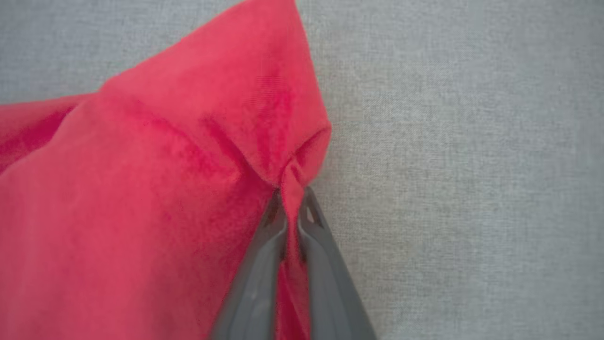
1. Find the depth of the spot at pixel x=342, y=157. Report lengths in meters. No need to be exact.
0.13 m
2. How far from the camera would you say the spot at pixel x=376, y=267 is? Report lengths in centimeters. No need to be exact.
12 cm
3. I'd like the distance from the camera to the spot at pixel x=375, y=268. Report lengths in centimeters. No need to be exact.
12 cm
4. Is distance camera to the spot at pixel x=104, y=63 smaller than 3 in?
No
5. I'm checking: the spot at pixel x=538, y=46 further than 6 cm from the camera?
Yes
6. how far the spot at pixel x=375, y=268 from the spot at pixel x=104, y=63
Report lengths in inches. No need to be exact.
8 in
